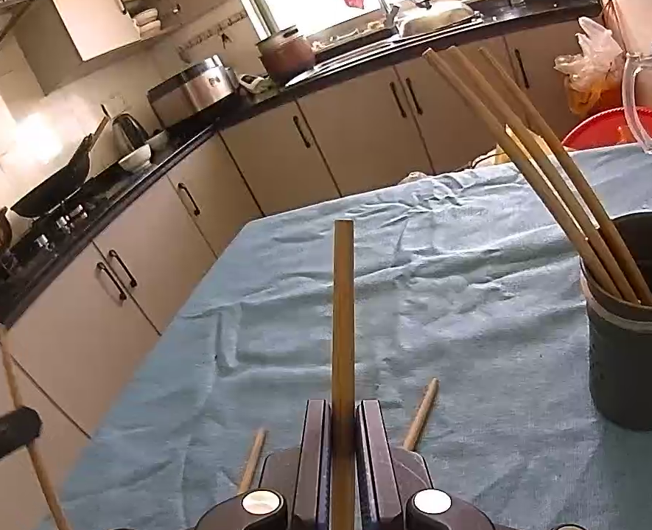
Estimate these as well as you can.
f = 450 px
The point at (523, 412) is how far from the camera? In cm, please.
25.6 cm
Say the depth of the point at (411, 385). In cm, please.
31.4 cm
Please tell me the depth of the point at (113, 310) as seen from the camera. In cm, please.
114.0 cm
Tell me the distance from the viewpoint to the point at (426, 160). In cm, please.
151.8 cm
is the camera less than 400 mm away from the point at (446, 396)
yes
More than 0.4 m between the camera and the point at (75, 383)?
yes
